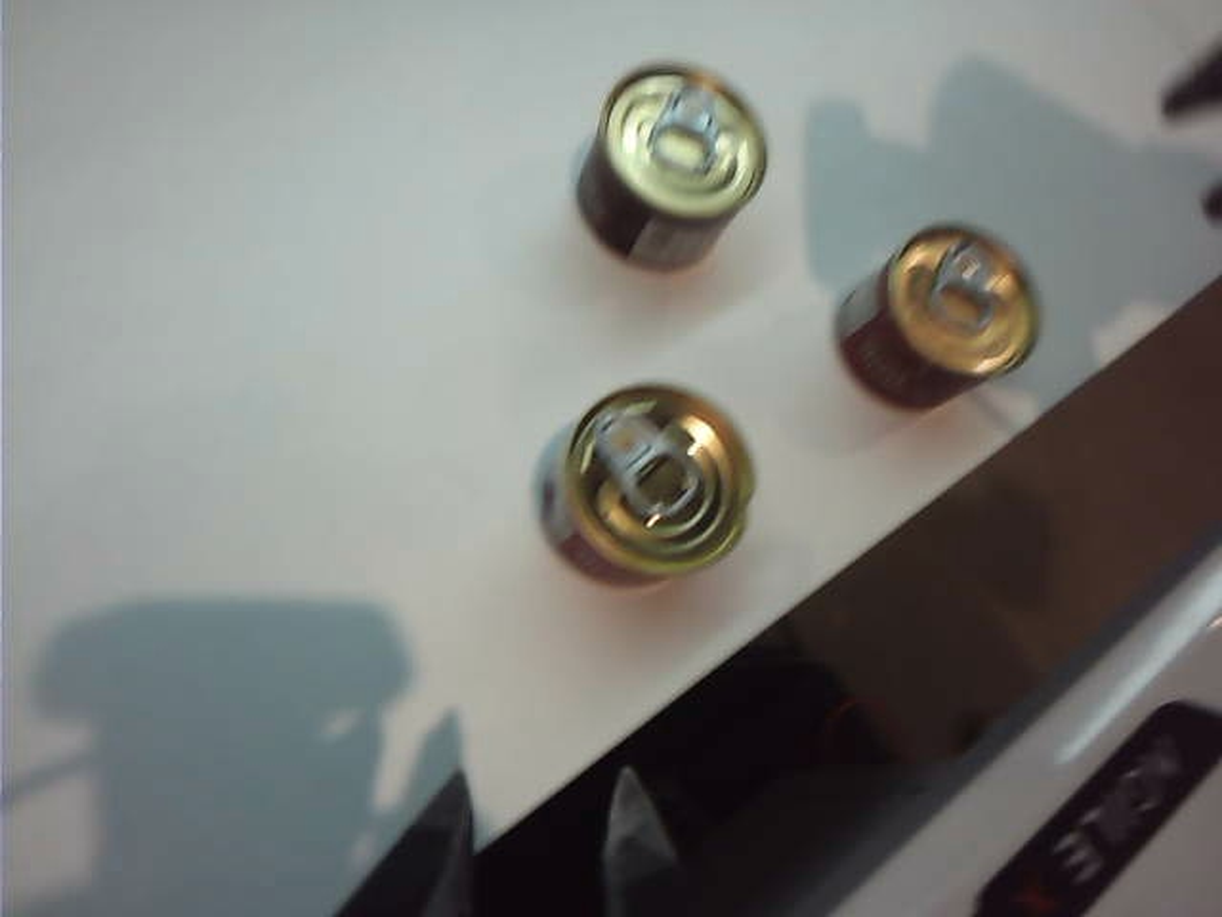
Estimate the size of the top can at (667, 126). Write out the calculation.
Actual size ~ 5.2 cm
Edge pixels: (621, 80), (743, 202)
Apparent size = sqrt((743 - 621)**2 + (202 - 80)**2) = 173 px
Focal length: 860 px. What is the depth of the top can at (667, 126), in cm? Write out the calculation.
Distance from the camera = focal length * actual size / apparent size = 860 * 5.2 / 173 = 25.8 cm
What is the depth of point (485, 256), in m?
0.275
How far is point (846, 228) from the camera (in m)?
0.320
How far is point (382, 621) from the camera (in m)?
0.236
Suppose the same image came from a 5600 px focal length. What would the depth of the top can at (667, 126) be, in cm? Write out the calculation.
Distance from the camera = focal length * actual size / apparent size = 5600 * 5.2 / 173 = 168.3 cm
